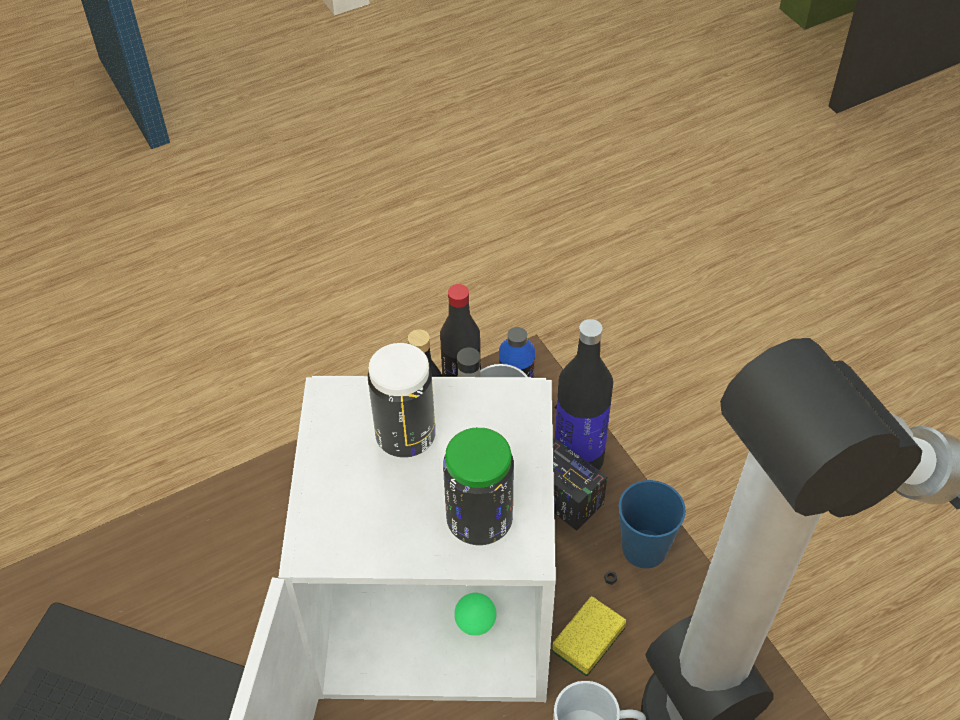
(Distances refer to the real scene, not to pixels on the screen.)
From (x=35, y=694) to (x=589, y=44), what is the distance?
8.520 ft

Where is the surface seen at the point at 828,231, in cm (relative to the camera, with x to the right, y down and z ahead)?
(89.2, -32.9, 310.4)

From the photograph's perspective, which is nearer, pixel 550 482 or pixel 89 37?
pixel 550 482

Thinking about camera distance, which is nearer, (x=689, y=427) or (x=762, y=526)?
(x=762, y=526)

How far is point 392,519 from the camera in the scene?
1383 mm

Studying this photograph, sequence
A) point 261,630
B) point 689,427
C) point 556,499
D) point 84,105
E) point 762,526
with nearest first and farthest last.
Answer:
1. point 762,526
2. point 261,630
3. point 556,499
4. point 689,427
5. point 84,105

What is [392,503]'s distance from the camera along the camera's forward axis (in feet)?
4.580

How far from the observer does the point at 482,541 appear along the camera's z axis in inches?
53.03

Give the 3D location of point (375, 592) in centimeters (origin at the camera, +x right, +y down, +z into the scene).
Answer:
(-14.4, 32.1, 167.6)

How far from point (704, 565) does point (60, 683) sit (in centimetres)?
88.8

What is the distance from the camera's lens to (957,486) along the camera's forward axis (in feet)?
4.299

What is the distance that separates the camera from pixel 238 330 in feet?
9.574

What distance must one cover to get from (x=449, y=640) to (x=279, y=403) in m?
1.255

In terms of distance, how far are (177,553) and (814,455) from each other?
3.374 ft

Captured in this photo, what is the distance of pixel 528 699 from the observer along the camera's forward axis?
158.4 cm

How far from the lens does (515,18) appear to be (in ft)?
12.079

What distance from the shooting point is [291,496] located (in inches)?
55.23
